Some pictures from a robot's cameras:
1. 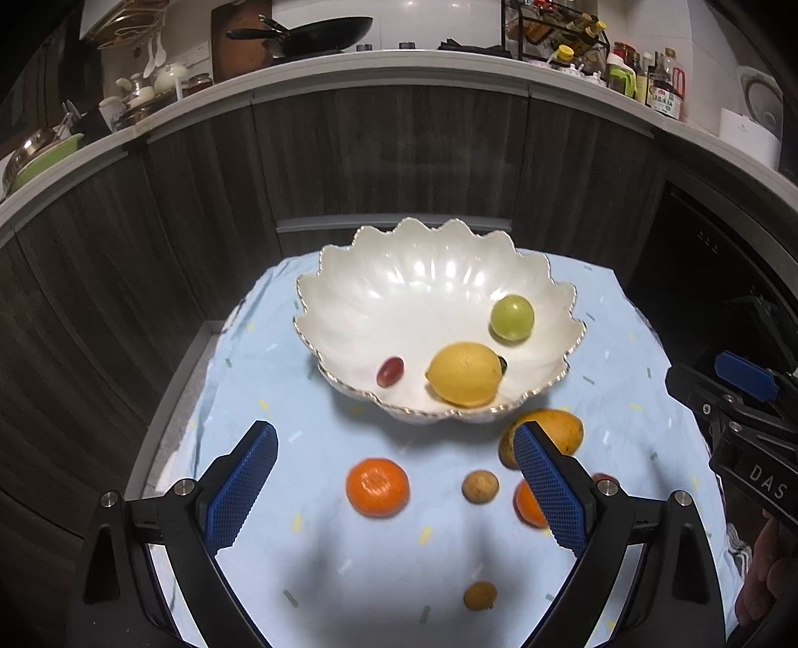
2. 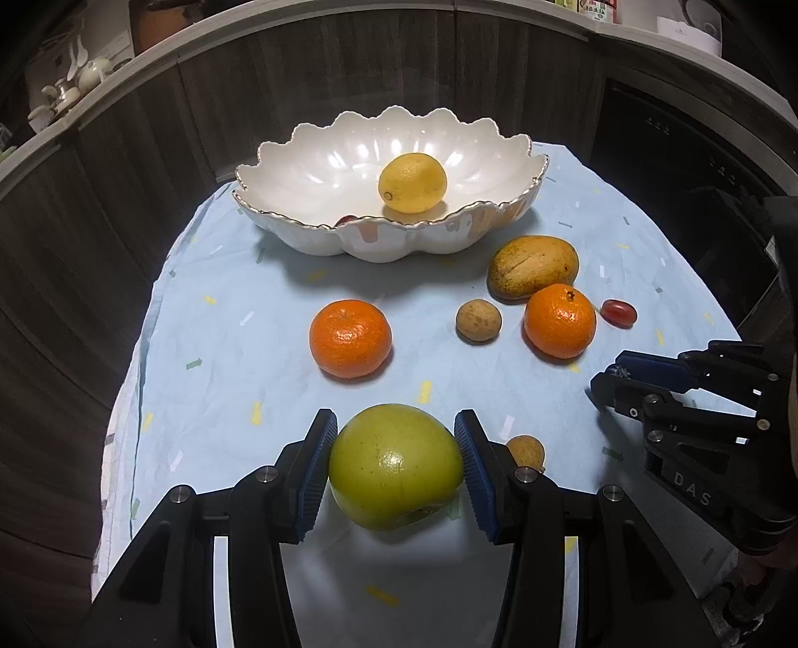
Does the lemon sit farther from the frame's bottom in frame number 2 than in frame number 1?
yes

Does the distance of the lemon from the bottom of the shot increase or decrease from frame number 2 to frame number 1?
decrease

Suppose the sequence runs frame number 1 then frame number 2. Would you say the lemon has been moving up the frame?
yes

